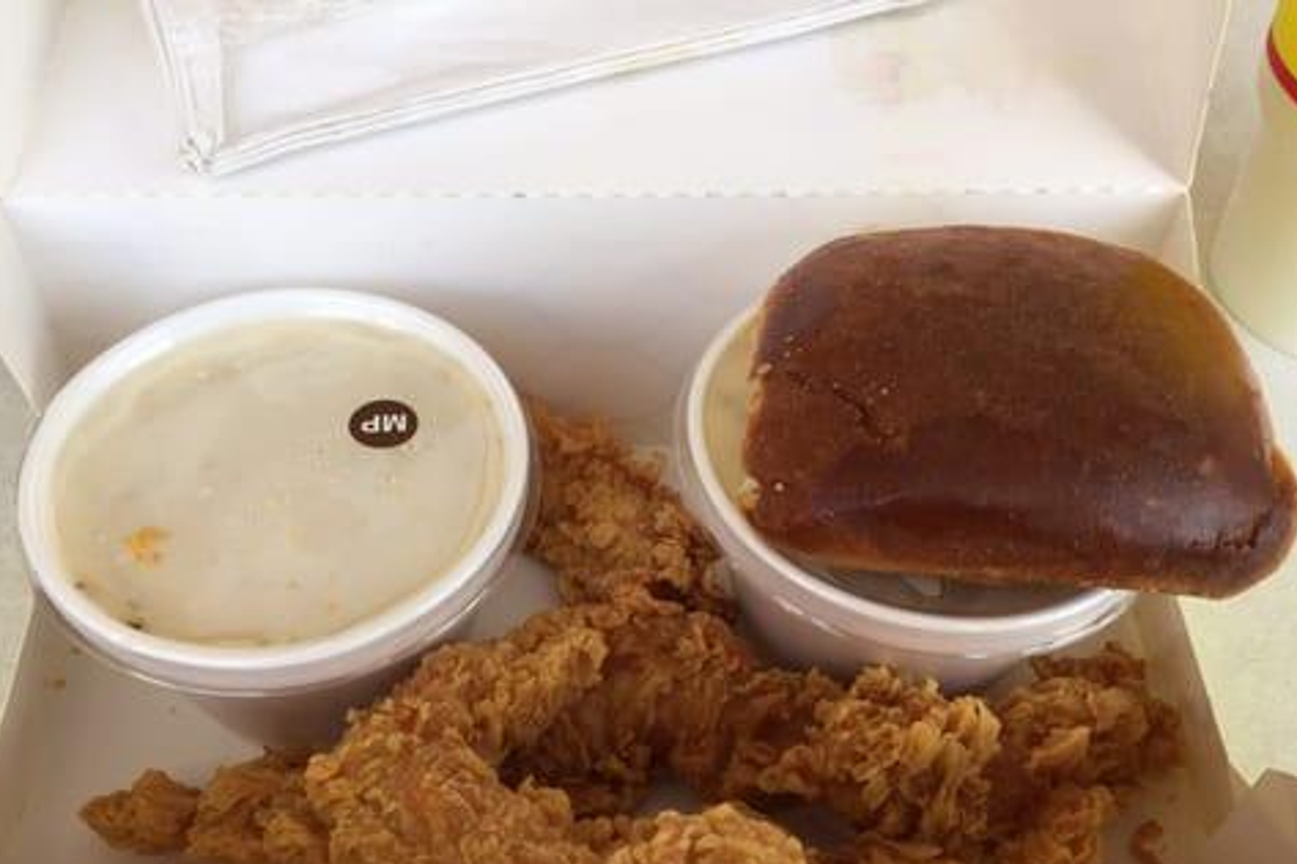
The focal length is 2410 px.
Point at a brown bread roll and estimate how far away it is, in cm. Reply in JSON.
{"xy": [1013, 418], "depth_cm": 40.2}
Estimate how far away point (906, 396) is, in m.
0.406
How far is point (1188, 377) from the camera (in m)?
0.406
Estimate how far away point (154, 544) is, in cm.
44.7
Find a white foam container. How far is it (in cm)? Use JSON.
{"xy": [308, 662], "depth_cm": 42.6}
